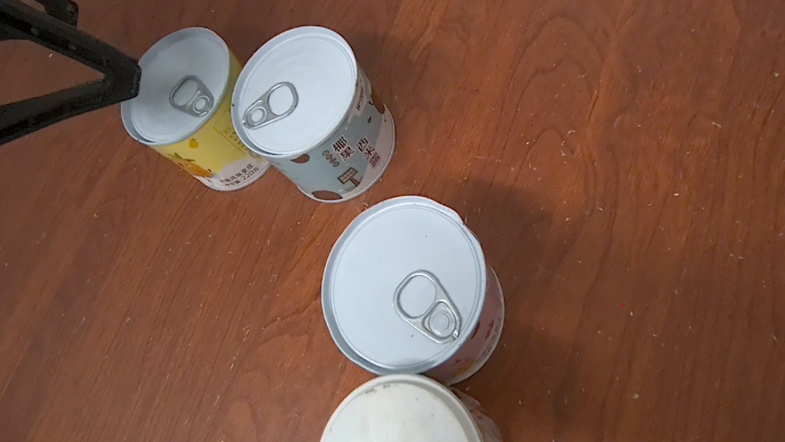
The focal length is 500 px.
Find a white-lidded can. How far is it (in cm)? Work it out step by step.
Position in the image: (308, 115)
Opposite edges: (256, 152), (370, 83)
Span in the image = √((370 − 256)² + (152 − 83)²) = 133 px
Physical span ≈ 6.9 cm
Depth = focal length × physical span ÷ span in the image = 500 × 6.9 ÷ 133 = 25.9 cm
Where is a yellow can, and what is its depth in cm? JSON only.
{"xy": [175, 115], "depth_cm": 28.6}
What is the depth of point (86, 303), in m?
0.338
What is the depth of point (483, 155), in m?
0.293
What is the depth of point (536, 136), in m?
0.287
